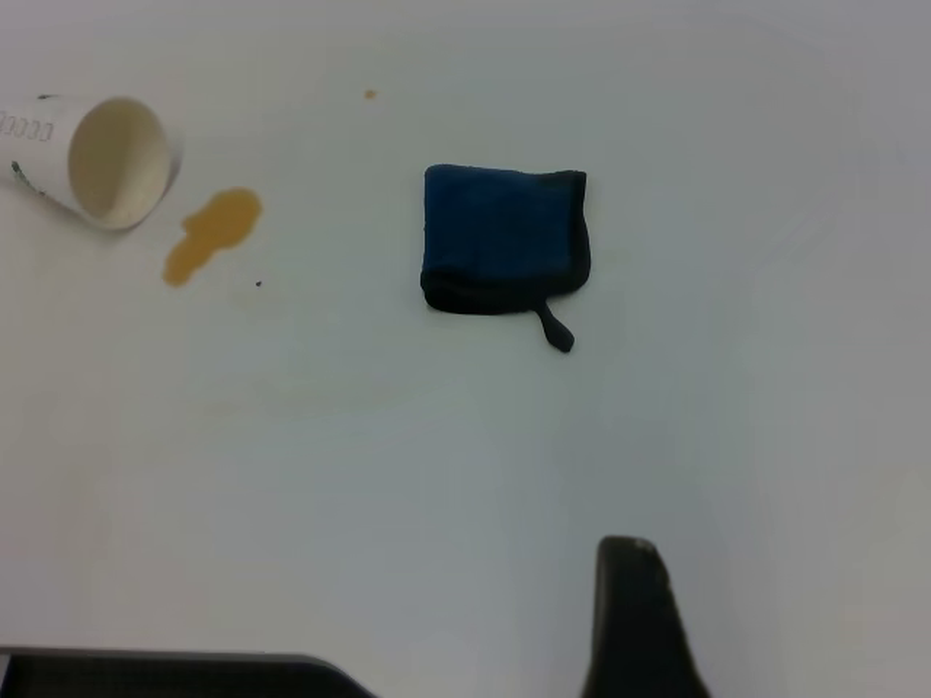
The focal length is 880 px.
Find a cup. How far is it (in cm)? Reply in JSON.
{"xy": [95, 156], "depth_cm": 59.1}
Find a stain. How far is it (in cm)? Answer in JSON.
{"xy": [224, 221], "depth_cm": 62.6}
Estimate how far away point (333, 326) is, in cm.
57.4
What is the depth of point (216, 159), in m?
0.659
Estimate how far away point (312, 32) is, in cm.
73.1
